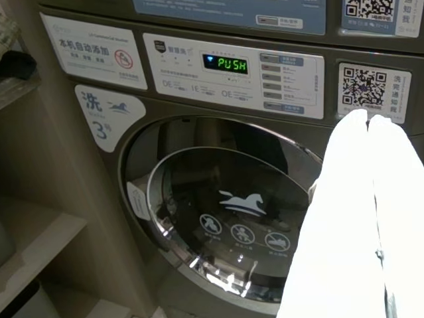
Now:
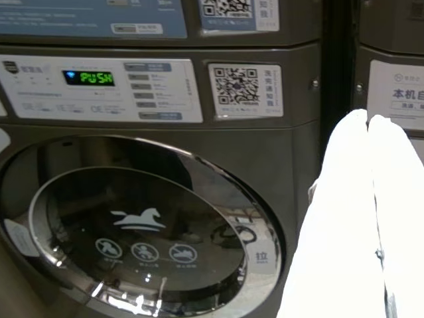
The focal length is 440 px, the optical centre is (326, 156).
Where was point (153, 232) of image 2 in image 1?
[252, 216]
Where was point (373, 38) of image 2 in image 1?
out of view
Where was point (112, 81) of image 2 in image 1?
[245, 69]
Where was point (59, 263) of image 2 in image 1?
[166, 233]
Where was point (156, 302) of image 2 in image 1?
[245, 283]
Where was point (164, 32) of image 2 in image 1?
[304, 28]
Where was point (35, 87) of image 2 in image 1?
[177, 67]
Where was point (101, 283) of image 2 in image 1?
[199, 257]
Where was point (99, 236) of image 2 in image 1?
[203, 211]
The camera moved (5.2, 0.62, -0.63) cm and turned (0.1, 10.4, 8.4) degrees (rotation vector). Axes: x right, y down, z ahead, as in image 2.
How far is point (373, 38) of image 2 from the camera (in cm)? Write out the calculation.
Match in image 1: out of view, so can't triangulate
Depth by eye: about 57.8 cm
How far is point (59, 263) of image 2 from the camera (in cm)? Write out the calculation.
Match in image 1: (166, 233)
Lens distortion: small
Without the rotation = (166, 233) rotated by (-0.1, -10.4, -8.4) degrees = (83, 271)
Parallax in x = 83 - 59 = 24 px
Pixels from centre = 83 - 326 = -243 px
Depth = (focal length * move right - pixels from centre * move ahead) / parallax = (440 * 5.2 - (-243) * (-0.63)) / 24 = (2288 - 153.09) / 24 = 2134.91 / 24 = 89.0 cm
